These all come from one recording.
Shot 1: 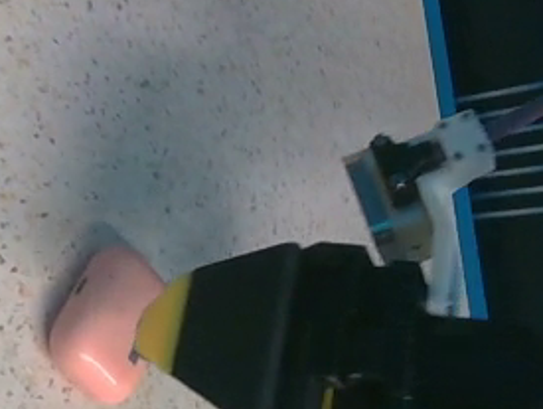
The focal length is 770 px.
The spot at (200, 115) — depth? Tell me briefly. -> 398 millimeters.
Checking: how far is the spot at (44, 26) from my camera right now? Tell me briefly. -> Close to 311 millimeters.
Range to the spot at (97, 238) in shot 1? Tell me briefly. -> Roughly 325 millimeters.
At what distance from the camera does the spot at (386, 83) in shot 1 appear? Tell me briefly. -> I'd say 605 millimeters.
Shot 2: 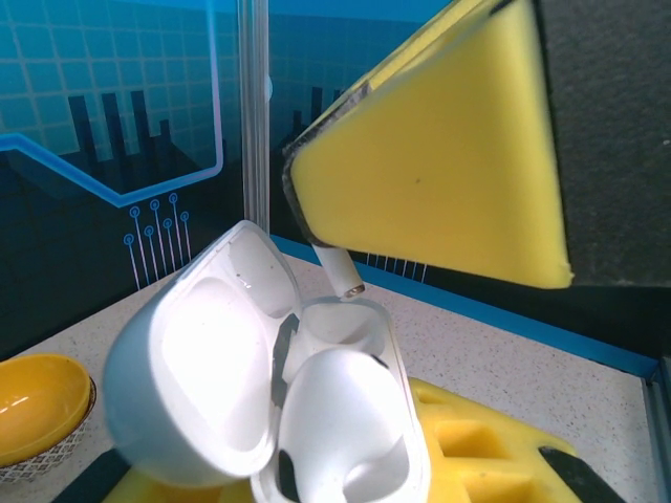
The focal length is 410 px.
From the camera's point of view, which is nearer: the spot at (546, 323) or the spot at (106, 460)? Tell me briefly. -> The spot at (106, 460), I think.
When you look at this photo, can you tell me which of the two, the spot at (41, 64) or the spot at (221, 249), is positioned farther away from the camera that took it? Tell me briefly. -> Farther: the spot at (41, 64)
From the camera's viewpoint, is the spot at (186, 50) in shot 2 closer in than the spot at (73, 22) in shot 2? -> No.
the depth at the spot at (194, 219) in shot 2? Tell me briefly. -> Approximately 727 millimeters.
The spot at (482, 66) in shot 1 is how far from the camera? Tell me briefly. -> Around 748 millimeters.
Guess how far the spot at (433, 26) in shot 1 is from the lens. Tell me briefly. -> 742 millimeters.
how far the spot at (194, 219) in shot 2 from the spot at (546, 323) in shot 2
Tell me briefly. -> roughly 621 millimeters
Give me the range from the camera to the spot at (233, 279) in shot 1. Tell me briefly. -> Roughly 259 millimeters.
